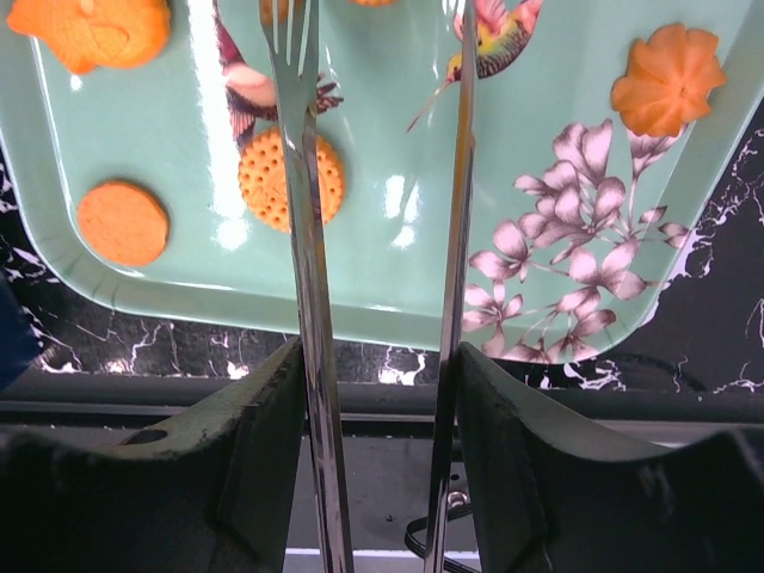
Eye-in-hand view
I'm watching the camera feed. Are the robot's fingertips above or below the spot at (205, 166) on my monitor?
below
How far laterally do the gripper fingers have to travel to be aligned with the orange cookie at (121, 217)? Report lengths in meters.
left 0.125 m
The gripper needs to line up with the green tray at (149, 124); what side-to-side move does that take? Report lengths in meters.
left 0.103 m
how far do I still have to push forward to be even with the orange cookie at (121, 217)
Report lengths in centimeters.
approximately 8.9 cm
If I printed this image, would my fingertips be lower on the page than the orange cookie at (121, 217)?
yes
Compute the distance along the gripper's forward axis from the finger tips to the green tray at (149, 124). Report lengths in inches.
approximately 4.2 in
